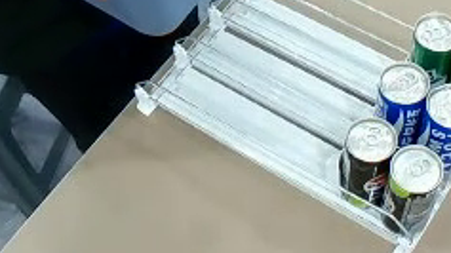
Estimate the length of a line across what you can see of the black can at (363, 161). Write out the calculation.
Actual size ≈ 4.9 cm
Edge pixels: (341, 155), (389, 168)
Size in pixels = √((389 - 341)² + (168 - 155)²) = 50 px
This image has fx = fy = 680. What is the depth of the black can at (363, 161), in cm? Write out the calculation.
Depth = focal length × actual size / size in pixels = 680 × 4.9 / 50 = 66.6 cm
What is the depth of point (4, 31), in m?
0.847
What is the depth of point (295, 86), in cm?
84.8
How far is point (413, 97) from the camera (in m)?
0.667
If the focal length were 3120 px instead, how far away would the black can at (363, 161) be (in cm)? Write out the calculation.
Depth = focal length × actual size / size in pixels = 3120 × 4.9 / 50 = 305.8 cm
